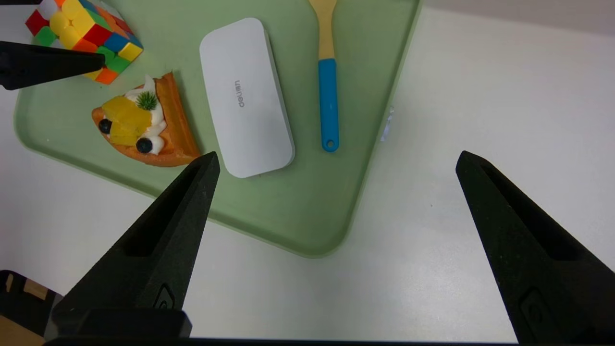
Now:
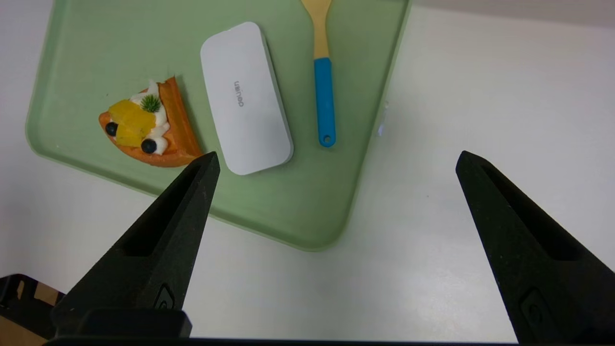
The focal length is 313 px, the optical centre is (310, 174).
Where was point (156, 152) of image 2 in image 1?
[152, 151]
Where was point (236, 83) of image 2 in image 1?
[237, 83]
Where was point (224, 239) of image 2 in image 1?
[223, 243]
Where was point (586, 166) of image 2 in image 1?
[595, 179]
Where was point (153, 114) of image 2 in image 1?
[149, 112]
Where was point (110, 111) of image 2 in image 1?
[103, 107]
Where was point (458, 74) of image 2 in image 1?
[467, 79]
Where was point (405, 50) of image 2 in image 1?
[414, 52]
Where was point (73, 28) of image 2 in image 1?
hidden
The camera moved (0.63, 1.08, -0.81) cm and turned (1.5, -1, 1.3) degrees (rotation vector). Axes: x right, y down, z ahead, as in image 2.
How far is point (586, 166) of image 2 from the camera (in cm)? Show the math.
In image 1: (595, 179)
Lens distortion: small
Corrected for the turn = (595, 179) rotated by (-1.5, 1, -1.3) degrees = (605, 181)
Parallax in x = 605 - 586 = 19 px
Pixels from centre = 605 - 310 = 295 px
Depth = (focal length * move right - pixels from centre * move ahead) / parallax = (313 * 0.63 - 295 * (-0.81)) / 19 = (197.19 - (-238.95)) / 19 = 436.14 / 19 = 23.0 cm
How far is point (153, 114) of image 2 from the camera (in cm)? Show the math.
In image 1: (149, 112)
Lens distortion: small
Corrected for the turn = (149, 112) rotated by (-1.5, 1, -1.3) degrees = (155, 125)
Parallax in y = 125 - 114 = 11 px
Pixels from centre = 125 - 174 = -49 px
Depth = (focal length * move down - pixels from centre * move ahead) / parallax = (313 * 1.08 - (-49) * (-0.81)) / 11 = (338.04 - 39.69) / 11 = 298.35 / 11 = 27.1 cm
